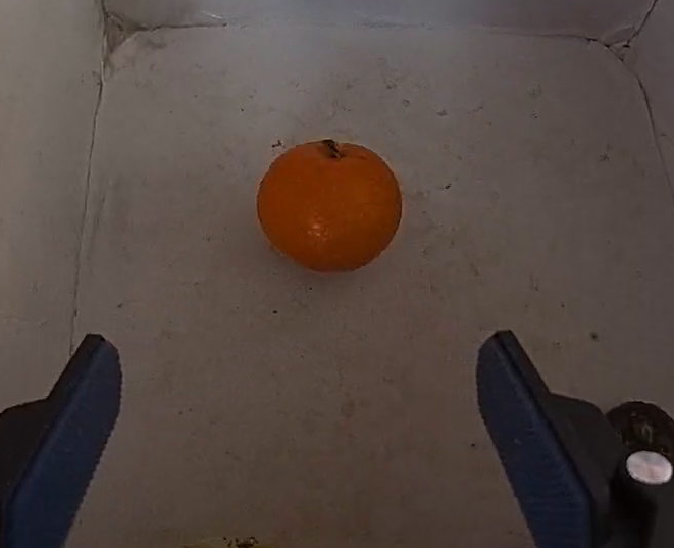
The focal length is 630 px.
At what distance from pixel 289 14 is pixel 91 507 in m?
0.204

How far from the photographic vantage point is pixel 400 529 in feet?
0.640

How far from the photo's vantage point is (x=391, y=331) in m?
0.217

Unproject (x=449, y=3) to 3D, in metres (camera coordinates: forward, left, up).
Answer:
(0.245, -0.049, 0.112)

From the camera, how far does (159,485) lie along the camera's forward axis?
0.630 ft

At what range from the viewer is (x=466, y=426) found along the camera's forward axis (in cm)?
20.8

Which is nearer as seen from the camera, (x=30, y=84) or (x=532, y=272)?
(x=30, y=84)

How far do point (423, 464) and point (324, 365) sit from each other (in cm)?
4.7

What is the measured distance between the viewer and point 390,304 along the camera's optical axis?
219 mm

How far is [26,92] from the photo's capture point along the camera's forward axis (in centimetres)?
15.6

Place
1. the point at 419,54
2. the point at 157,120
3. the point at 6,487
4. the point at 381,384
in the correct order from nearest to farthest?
1. the point at 6,487
2. the point at 381,384
3. the point at 157,120
4. the point at 419,54

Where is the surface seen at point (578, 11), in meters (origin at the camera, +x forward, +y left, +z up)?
(0.248, -0.110, 0.113)

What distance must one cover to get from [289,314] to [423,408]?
56mm

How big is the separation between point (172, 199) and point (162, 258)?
0.023m

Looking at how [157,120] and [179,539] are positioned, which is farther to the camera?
[157,120]

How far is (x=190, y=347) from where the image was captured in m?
0.208

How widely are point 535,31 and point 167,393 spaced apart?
0.217m

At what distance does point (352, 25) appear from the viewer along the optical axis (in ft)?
0.831

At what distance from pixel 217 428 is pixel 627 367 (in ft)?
0.491

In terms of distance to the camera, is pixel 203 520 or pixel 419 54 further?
pixel 419 54

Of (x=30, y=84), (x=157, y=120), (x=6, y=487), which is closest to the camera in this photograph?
(x=6, y=487)

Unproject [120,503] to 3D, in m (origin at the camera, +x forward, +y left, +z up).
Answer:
(0.188, 0.069, -0.077)

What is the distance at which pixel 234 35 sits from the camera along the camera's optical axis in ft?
0.808
